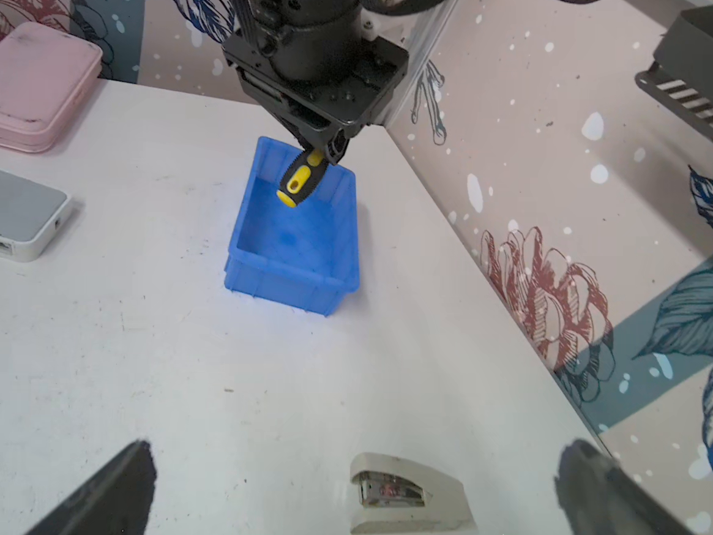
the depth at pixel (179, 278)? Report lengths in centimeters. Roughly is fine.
40 centimeters
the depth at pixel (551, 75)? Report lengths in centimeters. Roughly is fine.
58 centimeters
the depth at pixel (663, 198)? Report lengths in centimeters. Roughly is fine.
49 centimeters
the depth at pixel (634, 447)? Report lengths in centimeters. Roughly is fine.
54 centimeters
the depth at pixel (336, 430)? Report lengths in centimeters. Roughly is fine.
38 centimeters
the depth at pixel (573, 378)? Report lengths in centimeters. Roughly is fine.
59 centimeters
